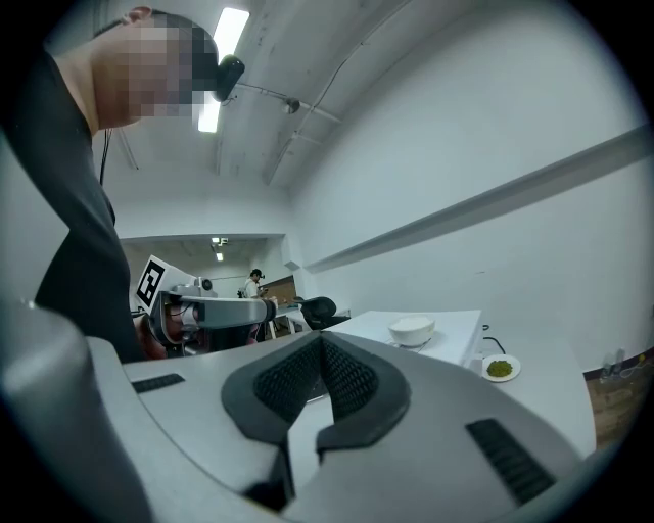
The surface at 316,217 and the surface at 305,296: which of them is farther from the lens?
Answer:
surface at 305,296
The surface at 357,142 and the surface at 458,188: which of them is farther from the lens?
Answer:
surface at 357,142
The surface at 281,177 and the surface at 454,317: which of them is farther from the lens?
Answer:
surface at 281,177
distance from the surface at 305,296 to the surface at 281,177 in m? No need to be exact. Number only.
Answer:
2.2
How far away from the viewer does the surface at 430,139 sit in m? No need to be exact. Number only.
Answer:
0.9
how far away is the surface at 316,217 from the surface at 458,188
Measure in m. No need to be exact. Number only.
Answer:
1.8
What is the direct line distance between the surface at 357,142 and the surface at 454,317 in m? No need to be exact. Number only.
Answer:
1.8
